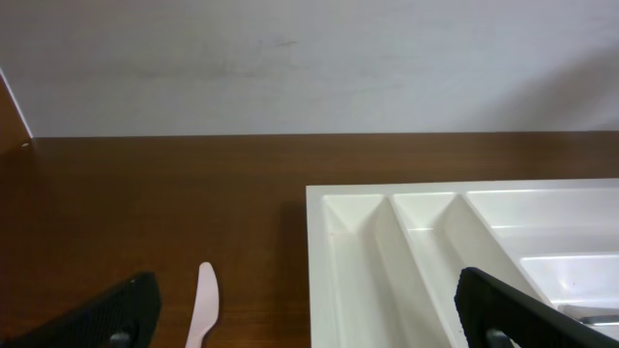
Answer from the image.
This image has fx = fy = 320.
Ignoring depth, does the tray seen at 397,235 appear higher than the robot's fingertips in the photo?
Yes.

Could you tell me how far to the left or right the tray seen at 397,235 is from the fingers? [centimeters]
Something like 8.7cm to the right.

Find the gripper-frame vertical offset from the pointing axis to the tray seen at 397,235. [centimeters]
The gripper should go 12.1cm down.

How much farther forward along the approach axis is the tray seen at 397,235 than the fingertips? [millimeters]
185mm in the pointing direction.

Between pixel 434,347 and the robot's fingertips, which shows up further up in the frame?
The robot's fingertips are further up in the frame.

